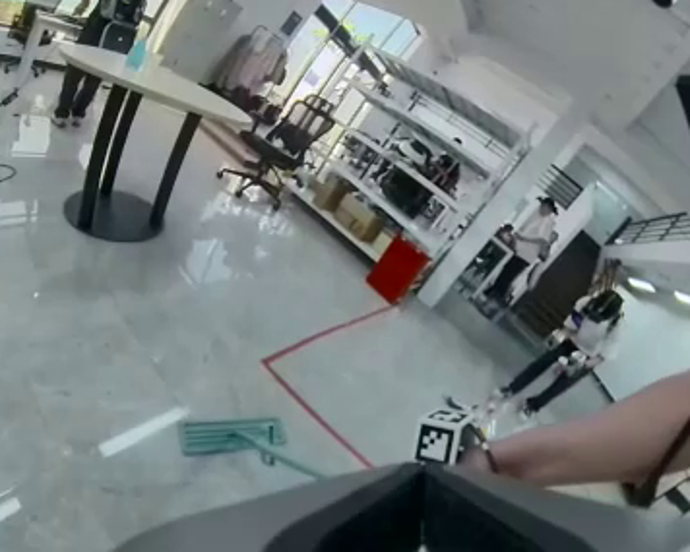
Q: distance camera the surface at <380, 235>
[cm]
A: 256 centimetres
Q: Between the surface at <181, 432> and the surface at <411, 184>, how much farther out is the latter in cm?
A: 198 centimetres
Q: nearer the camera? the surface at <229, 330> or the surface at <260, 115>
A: the surface at <229, 330>
